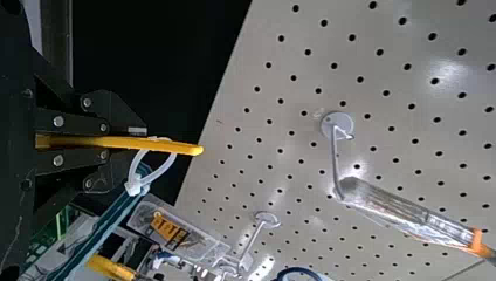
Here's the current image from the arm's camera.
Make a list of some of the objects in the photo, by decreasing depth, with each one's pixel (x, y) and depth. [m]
- white pegboard hook: [264, 219], 0.375 m
- clear plastic package: [151, 218], 0.290 m
- white pegboard hook: [336, 127], 0.270 m
- clear plastic package: [385, 208], 0.197 m

